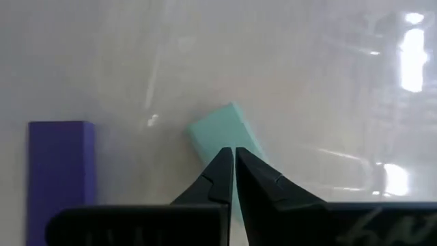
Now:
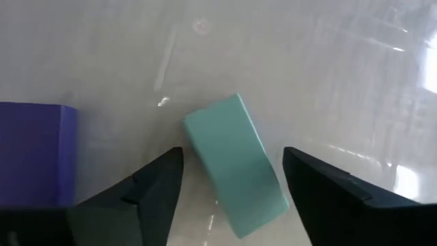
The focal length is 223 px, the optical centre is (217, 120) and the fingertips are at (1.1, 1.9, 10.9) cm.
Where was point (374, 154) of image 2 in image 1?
[363, 155]
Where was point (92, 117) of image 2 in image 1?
[104, 132]
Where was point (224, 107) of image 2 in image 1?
[222, 114]
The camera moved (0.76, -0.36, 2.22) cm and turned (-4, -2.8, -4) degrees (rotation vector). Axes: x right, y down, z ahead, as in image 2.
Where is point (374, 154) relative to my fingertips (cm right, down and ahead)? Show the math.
Match in image 1: (363, 155)
Lens distortion: small
Corrected for the turn = (363, 155) rotated by (4, 2.8, 4) degrees = (375, 151)
Parallax in y = 151 − 154 = -3 px, too small to triangulate
Estimated depth ≈ 12.6 cm
Right of the camera ≈ 9.0 cm
Down from the camera ≈ 2.0 cm
Offset = (right, down, depth) − fingertips = (9.0, 2.0, 12.6) − (1.1, 1.9, 10.9) = (7.9, 0.1, 1.7) cm
Between the fingers? no
